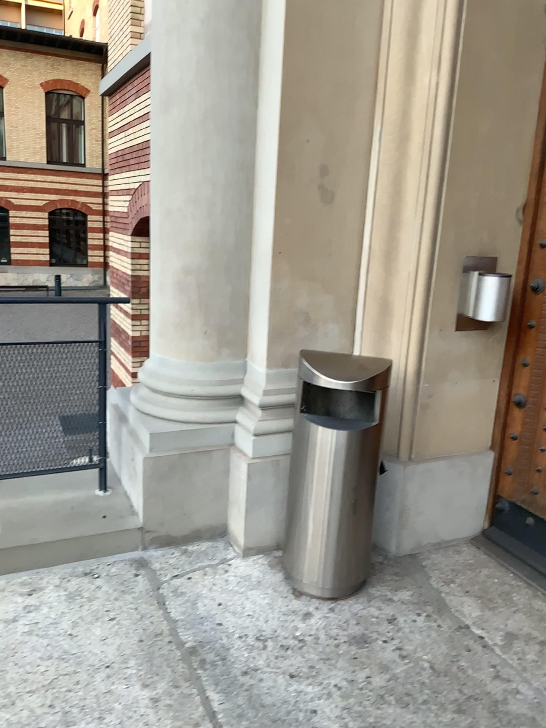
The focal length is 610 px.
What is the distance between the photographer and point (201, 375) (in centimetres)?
301

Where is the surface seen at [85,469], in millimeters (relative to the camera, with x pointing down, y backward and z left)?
(602, -3223, 992)

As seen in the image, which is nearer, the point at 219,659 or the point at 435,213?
the point at 219,659

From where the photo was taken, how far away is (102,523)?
290cm

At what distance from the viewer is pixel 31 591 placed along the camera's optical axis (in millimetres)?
2533

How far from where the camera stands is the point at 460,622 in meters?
2.52

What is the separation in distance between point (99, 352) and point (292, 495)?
1186 millimetres

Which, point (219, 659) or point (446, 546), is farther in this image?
point (446, 546)

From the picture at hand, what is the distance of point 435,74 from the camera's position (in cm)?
260

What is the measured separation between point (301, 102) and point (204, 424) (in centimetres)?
156

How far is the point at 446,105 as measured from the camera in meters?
2.62

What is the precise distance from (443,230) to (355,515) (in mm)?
1326

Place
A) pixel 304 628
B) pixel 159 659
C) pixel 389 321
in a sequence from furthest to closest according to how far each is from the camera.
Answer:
pixel 389 321 → pixel 304 628 → pixel 159 659

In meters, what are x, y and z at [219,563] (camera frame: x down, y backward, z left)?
(0.96, -2.82, 0.25)

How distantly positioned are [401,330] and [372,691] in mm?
1489

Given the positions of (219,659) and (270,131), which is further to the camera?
(270,131)

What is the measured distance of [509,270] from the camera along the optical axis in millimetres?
2951

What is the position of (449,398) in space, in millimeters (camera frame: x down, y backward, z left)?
(206, -2965, -868)

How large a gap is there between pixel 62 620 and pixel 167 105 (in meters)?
2.29

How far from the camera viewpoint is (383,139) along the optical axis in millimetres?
2727

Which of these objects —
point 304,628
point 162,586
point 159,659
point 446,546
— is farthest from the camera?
point 446,546

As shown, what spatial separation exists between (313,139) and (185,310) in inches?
39.3

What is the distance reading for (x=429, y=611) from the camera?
258 centimetres
